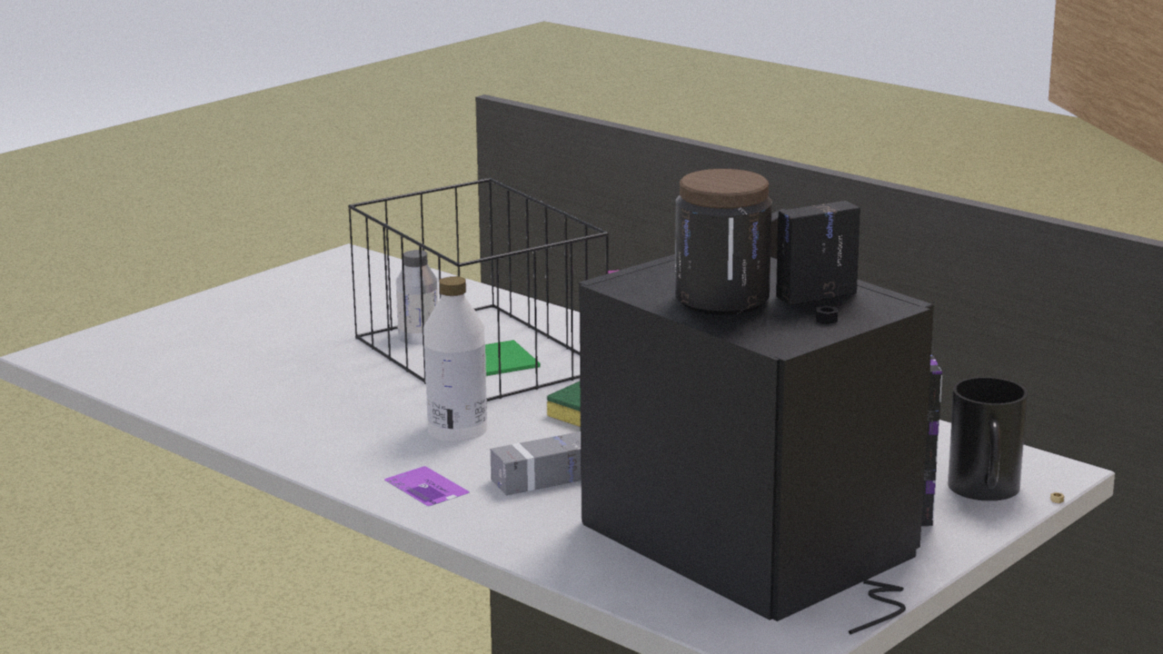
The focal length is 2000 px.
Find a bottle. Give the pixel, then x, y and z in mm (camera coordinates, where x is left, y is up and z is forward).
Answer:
(455,366), at (138, -43, 2203)

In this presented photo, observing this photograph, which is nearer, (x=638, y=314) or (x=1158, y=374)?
(x=638, y=314)

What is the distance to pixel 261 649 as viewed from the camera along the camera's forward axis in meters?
3.518

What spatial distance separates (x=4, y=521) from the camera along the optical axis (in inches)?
157.49

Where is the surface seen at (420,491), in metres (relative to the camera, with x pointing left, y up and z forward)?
(0.170, -0.174, 2.112)

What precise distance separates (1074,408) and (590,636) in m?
1.014

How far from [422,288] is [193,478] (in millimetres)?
1971

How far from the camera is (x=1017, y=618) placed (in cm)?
263.0

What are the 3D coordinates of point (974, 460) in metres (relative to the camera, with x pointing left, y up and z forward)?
(-0.406, -0.138, 2.069)

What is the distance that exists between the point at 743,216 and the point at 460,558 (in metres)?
0.455

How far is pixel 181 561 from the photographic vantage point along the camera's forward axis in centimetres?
383.1

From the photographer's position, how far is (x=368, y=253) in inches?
96.66

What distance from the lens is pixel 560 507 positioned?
6.810ft

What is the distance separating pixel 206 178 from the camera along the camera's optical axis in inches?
246.18

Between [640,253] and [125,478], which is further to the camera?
[125,478]

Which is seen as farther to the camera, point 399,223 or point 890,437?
point 399,223

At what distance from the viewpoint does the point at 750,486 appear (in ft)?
5.983

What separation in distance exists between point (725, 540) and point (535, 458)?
0.302 meters
